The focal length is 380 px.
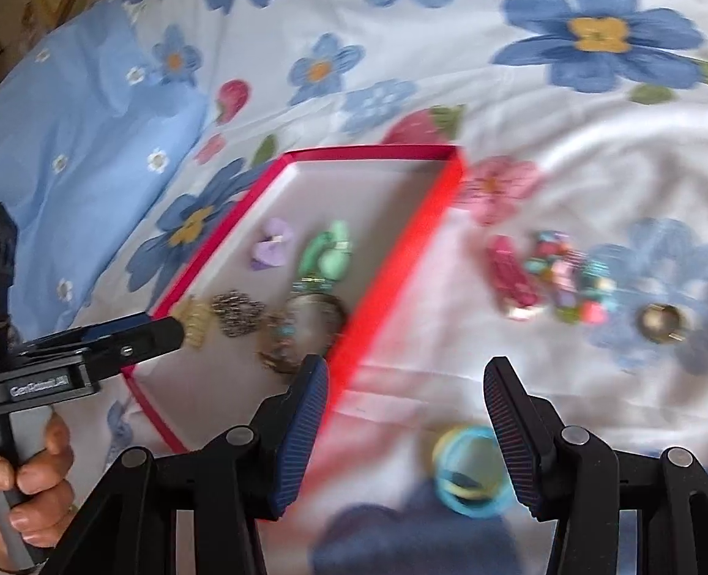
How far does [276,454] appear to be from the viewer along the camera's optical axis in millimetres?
76

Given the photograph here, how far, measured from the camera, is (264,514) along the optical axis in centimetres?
6.8

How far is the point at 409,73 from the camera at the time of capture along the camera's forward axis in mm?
451

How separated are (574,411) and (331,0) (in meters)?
0.613

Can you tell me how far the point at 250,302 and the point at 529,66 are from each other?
0.392m

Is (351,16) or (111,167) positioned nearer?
(351,16)

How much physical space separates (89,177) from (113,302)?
0.318 m

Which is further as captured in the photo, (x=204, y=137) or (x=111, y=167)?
(x=204, y=137)

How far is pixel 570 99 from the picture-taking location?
11.01 inches

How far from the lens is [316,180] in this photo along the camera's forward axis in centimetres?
37.0

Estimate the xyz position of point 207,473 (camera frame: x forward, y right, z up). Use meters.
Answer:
(0.068, -0.032, -0.039)

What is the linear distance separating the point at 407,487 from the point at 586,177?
0.777 ft

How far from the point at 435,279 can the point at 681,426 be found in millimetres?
172

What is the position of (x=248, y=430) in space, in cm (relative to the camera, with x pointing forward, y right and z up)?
(8.3, -2.6, -3.4)

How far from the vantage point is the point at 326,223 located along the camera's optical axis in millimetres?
322

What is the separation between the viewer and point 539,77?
0.327 metres

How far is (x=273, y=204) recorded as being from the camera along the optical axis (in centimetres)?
38.3

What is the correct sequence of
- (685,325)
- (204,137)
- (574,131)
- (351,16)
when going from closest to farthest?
1. (685,325)
2. (574,131)
3. (351,16)
4. (204,137)

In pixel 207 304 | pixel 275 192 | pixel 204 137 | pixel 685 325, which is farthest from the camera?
pixel 204 137

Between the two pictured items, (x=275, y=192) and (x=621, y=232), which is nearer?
(x=621, y=232)

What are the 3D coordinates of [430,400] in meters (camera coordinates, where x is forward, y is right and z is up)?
(0.183, 0.038, -0.058)

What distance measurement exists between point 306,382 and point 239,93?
0.726 metres

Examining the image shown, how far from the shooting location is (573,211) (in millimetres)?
218
